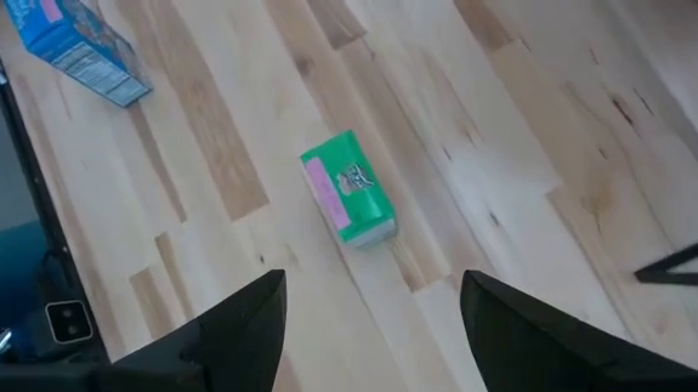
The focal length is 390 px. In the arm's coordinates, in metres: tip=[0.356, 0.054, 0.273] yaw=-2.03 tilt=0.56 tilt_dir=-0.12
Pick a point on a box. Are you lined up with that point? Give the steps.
Box: pixel (350, 192)
Where the gripper would land: (407, 289)
Error right in the image ≈ -0.034 m
Error up in the image ≈ 0.066 m
Image right, in the arm's axes = (cos(yaw), sin(yaw)) = (cos(-2.03), sin(-2.03)) = (-0.443, -0.896)
Image up, in the arm's axes = (-sin(yaw), cos(yaw)) = (0.896, -0.443)
Move = error right × image right + error up × image up = -0.034 × (-0.443, -0.896) + 0.066 × (0.896, -0.443) = (0.074, 0.001) m
Target = tip + move = (0.356, 0.054) + (0.074, 0.001) = (0.430, 0.055) m
Distance to move = √(0.074² + 0.001²) = 0.074 m
Lined up (within 0.02 m)? 0.074 ≥ 0.02, so no
